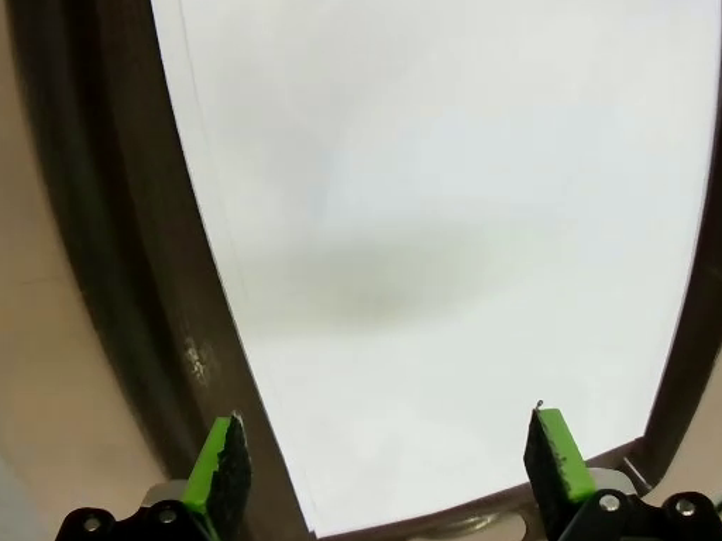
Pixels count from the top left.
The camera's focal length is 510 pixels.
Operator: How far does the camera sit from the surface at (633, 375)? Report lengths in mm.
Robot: That's 259 millimetres.
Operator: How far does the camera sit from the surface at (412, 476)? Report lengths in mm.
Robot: That's 257 millimetres.
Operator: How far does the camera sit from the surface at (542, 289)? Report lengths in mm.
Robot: That's 213 millimetres.
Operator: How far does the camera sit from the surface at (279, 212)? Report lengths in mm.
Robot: That's 171 millimetres.
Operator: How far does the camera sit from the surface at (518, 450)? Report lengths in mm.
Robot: That's 267 millimetres.
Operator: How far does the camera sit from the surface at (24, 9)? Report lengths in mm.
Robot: That's 111 millimetres.
